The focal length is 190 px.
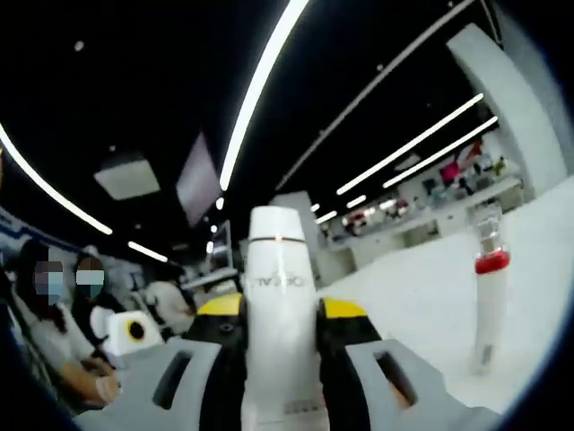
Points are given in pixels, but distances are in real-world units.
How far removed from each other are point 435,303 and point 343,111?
9.765 ft

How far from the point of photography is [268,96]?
2.24m

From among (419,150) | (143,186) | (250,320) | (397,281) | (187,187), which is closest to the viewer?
(250,320)

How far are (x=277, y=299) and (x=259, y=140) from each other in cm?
336.2

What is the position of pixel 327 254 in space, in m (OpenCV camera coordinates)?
(0.841, 0.791, 3.647)

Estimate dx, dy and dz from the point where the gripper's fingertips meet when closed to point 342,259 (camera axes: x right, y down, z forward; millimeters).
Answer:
(1076, 795, 3337)

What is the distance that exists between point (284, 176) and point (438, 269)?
13.691ft

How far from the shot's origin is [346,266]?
3400mm

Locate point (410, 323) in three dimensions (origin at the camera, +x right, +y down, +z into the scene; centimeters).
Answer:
(21.2, 18.5, 23.2)

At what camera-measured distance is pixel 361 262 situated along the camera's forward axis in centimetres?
279.3

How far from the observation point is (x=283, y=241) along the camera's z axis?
4.91 inches

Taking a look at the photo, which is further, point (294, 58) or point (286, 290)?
point (294, 58)

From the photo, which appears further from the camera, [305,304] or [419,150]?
[419,150]

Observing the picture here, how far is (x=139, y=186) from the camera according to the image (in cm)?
241.0

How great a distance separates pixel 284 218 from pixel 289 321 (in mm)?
73

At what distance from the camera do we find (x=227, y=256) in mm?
894

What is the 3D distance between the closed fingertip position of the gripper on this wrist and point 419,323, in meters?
0.26

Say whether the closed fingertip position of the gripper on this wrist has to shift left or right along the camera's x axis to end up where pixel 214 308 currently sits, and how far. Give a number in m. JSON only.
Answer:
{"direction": "left", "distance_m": 0.047}

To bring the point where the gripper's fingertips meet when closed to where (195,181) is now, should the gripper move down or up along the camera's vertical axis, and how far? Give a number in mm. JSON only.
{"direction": "up", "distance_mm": 246}

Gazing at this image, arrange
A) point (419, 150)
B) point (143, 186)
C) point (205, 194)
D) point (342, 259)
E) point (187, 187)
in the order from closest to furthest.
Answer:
1. point (205, 194)
2. point (187, 187)
3. point (143, 186)
4. point (342, 259)
5. point (419, 150)

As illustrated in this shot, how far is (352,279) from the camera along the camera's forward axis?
733mm

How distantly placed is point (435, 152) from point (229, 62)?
5.05 m

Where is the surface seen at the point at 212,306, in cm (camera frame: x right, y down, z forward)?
(-3.8, 4.8, 8.5)

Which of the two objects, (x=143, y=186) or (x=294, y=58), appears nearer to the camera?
(x=294, y=58)

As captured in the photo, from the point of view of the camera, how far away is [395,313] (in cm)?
29.6

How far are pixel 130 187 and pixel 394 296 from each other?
3404 mm

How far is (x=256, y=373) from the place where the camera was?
2.75 inches
